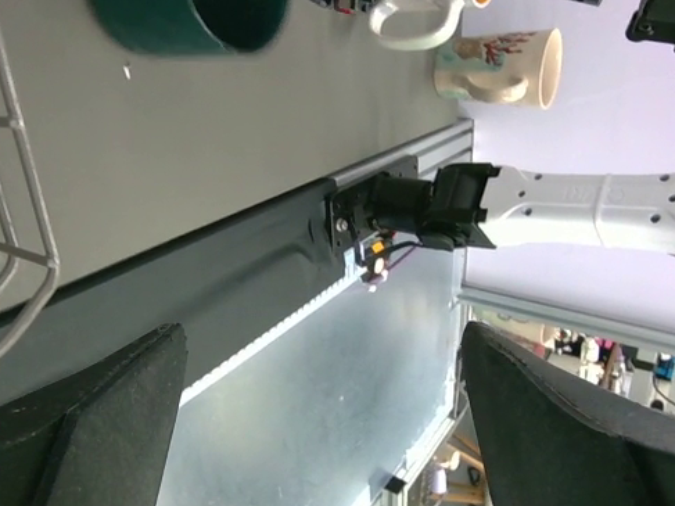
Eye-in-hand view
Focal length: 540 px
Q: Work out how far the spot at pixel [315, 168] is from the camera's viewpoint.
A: The camera sees the spot at pixel [315, 168] at a depth of 532 mm.
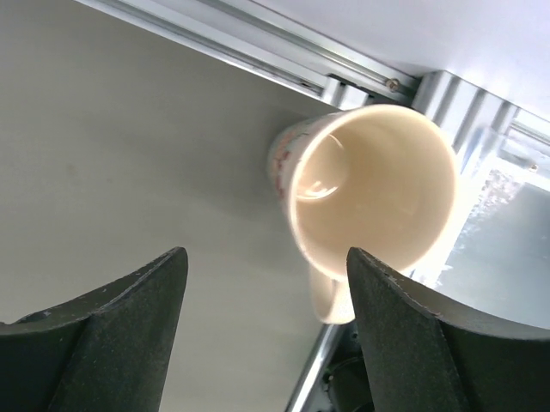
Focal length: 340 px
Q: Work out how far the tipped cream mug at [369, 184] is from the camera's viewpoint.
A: The camera sees the tipped cream mug at [369, 184] at a depth of 260 mm.
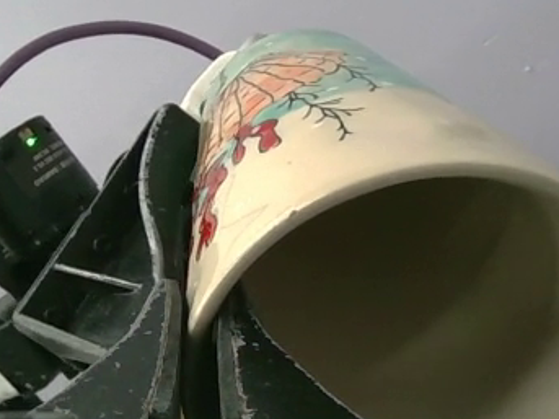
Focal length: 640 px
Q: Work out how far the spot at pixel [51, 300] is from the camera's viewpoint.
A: The camera sees the spot at pixel [51, 300] at a depth of 210 mm.
